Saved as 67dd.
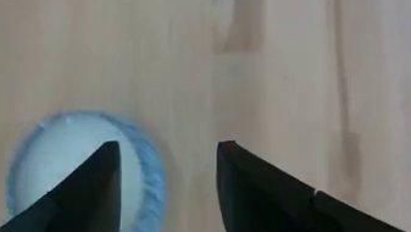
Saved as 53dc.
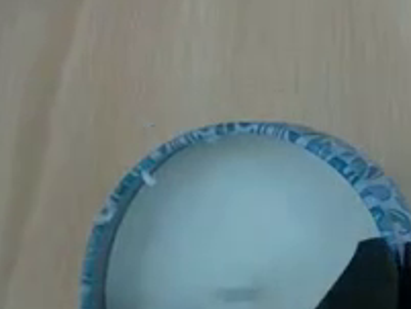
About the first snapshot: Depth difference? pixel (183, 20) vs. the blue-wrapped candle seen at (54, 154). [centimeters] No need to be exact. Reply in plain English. 5 cm more distance.
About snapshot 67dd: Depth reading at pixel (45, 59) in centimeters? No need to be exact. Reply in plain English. About 20 cm from the camera.
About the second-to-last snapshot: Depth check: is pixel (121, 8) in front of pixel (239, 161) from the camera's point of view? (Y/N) N
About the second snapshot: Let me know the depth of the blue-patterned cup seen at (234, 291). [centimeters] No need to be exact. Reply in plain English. The depth is 12 cm.
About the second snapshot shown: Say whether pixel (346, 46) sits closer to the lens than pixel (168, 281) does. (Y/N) N
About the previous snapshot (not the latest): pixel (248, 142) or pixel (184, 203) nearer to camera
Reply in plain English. Pixel (184, 203) is closer.
